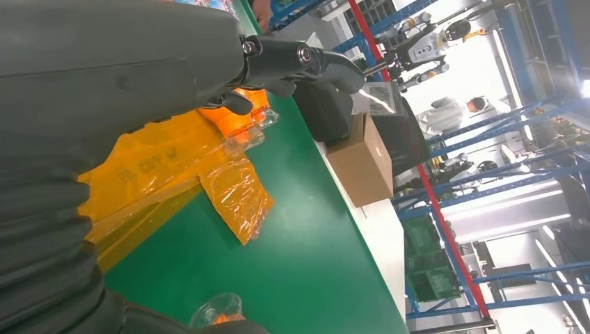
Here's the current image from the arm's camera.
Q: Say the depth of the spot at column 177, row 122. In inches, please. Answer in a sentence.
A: Seen from the camera, the spot at column 177, row 122 lies at a depth of 16.2 in.
